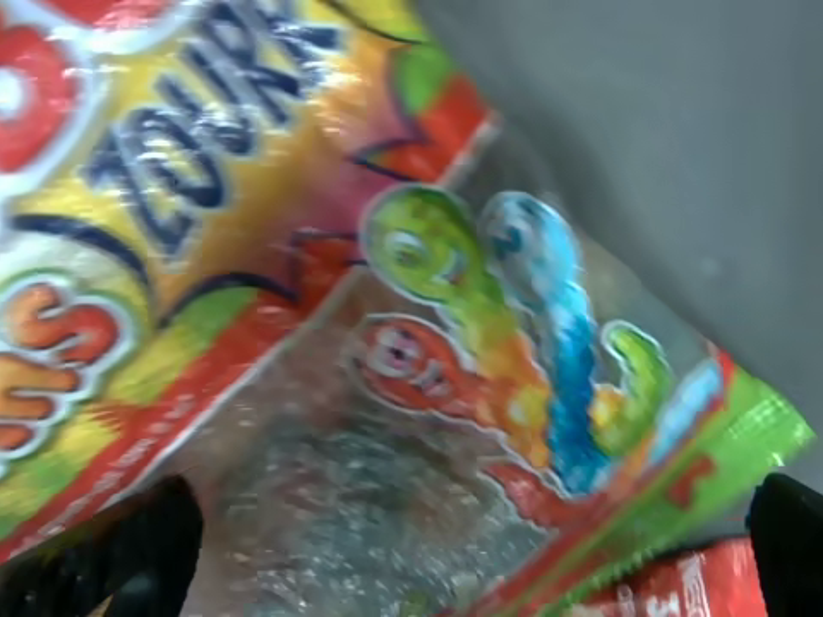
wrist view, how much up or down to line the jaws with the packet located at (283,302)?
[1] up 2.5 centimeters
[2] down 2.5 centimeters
[1]
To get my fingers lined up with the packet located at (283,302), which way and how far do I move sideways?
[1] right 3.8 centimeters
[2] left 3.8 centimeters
[2]
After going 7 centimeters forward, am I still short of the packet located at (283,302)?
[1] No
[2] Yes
[1]
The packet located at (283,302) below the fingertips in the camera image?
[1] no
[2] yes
[1]
